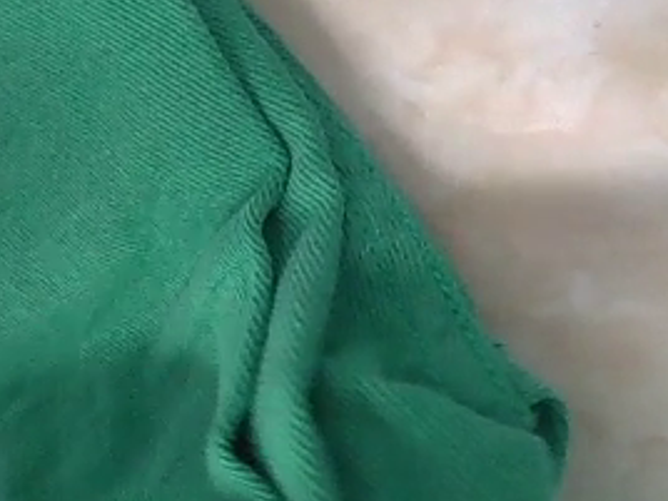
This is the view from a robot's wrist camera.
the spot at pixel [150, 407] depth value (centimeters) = 23.7
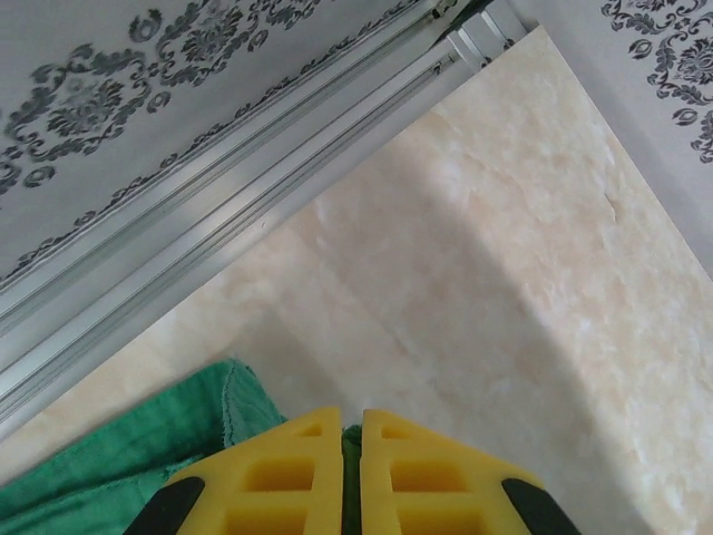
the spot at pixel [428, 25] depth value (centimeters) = 35.1
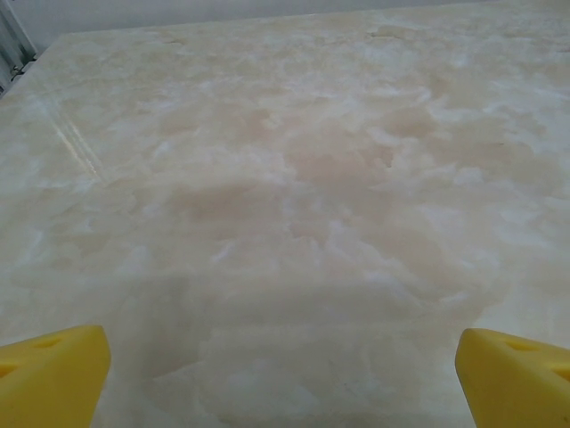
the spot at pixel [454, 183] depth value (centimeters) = 21.0
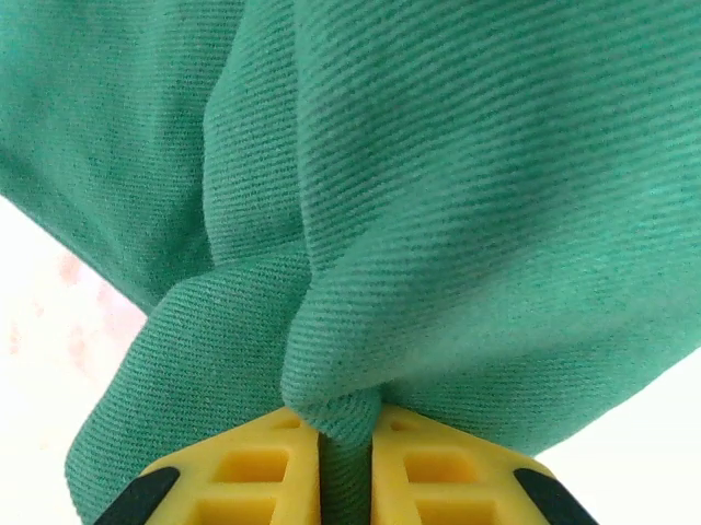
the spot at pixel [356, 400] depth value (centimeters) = 7.2
